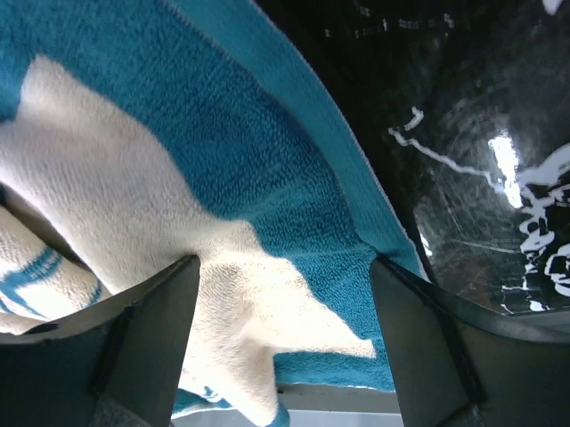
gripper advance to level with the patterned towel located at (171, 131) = 0.8 cm.
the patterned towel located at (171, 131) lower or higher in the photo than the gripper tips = Higher.
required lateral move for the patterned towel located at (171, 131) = Left.
